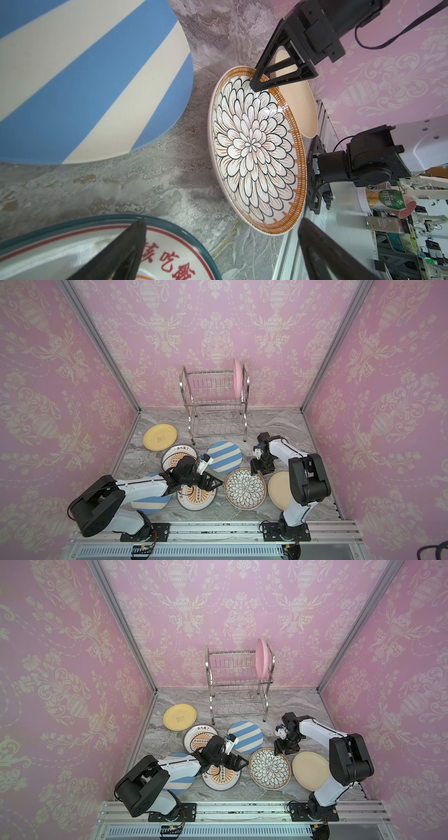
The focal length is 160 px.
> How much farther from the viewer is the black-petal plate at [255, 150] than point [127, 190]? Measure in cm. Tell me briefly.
Approximately 11.0 cm.
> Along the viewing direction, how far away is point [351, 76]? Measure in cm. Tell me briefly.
Estimated at 51.3 cm.
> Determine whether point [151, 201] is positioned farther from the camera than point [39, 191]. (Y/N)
Y
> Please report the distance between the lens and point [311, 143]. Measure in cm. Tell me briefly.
Depth: 41.7 cm.
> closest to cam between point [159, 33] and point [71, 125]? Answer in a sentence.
Point [71, 125] sits closer.
